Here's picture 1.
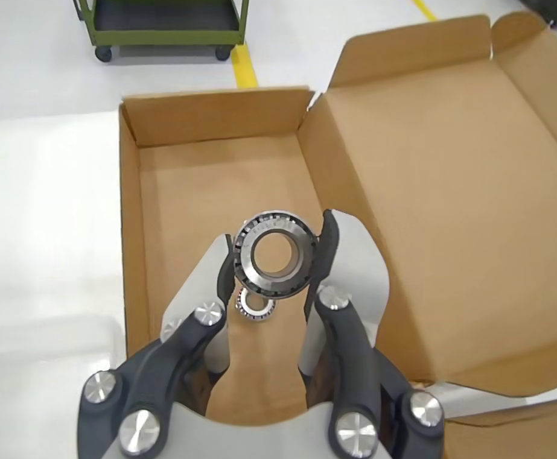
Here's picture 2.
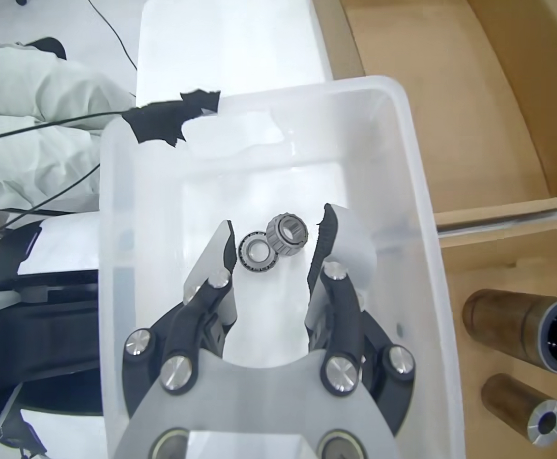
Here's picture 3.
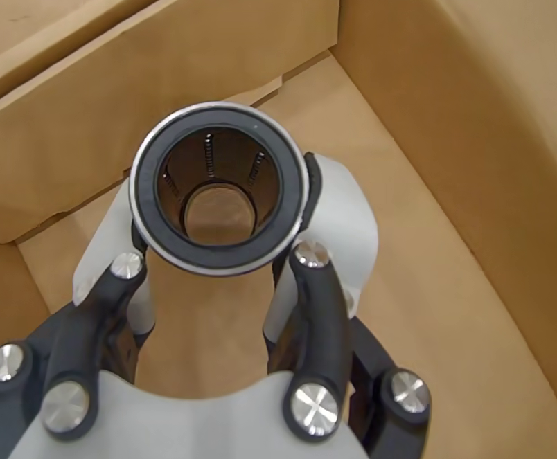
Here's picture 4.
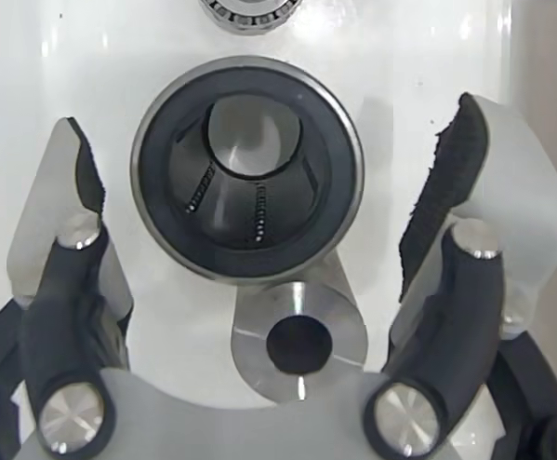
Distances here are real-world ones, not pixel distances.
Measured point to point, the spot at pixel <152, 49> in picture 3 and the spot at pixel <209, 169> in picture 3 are 4.9cm apart.
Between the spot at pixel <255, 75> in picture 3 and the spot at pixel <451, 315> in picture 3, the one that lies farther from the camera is the spot at pixel <451, 315> in picture 3.
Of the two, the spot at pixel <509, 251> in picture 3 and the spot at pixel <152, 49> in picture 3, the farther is the spot at pixel <509, 251> in picture 3.
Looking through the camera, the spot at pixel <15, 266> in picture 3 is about 14.9cm away.
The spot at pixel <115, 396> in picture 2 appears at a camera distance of 11.0cm.
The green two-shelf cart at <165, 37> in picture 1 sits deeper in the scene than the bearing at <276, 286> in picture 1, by 104.1cm.
